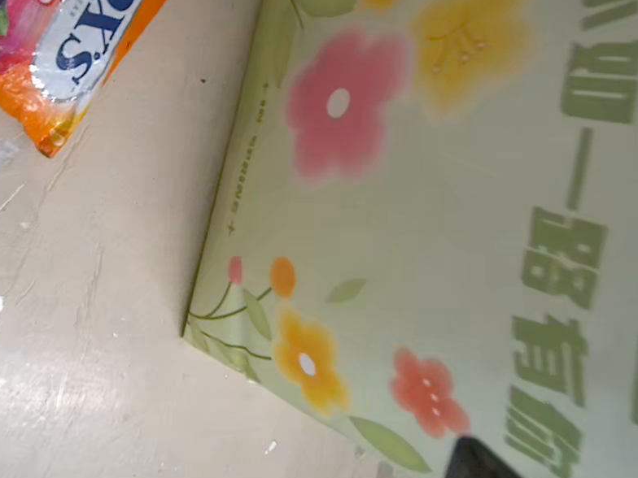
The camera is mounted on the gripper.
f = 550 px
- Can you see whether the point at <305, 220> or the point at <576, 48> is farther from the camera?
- From the camera's viewpoint, the farther of the point at <305, 220> and the point at <576, 48> is the point at <305, 220>.
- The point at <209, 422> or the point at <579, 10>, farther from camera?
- Given the point at <209, 422> and the point at <579, 10>, the farther one from the lens is the point at <209, 422>.
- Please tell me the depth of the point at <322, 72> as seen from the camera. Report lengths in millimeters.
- The point at <322, 72> sits 243 millimeters from the camera.
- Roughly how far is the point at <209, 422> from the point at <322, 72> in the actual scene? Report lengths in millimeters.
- Going straight from the point at <209, 422> to the point at <322, 72> covers 213 millimeters.
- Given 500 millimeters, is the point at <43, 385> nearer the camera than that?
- Yes.
